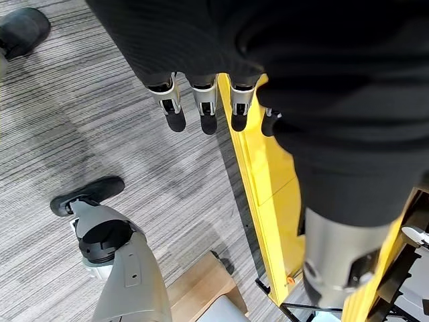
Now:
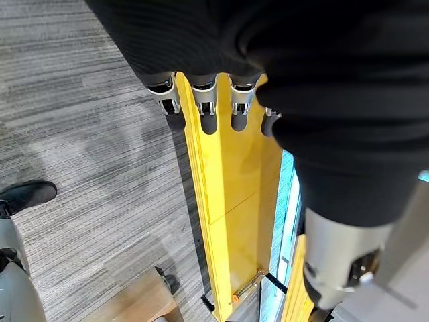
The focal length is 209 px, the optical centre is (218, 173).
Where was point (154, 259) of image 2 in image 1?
[209, 243]
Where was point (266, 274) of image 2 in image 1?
hidden
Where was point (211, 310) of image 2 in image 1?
[267, 293]
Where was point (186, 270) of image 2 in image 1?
[238, 254]
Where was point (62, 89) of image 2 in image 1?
[117, 93]
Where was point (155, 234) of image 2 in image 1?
[208, 220]
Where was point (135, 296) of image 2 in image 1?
[197, 277]
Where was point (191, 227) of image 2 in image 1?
[239, 212]
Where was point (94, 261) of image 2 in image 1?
[159, 246]
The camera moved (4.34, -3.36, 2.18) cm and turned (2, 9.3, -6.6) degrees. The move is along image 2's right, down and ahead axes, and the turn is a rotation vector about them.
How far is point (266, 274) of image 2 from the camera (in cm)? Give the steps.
Match in image 1: hidden, so can't triangulate
Depth ≈ 139.0 cm
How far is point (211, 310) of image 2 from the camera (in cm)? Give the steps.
Match in image 1: (267, 293)
Lens distortion: small
With the camera's turn undone = (267, 293) rotated by (-2, -9.3, 6.6) degrees = (219, 303)
Disparity in x = 219 - 211 = 8 px, too small to triangulate
Depth ≈ 135.6 cm
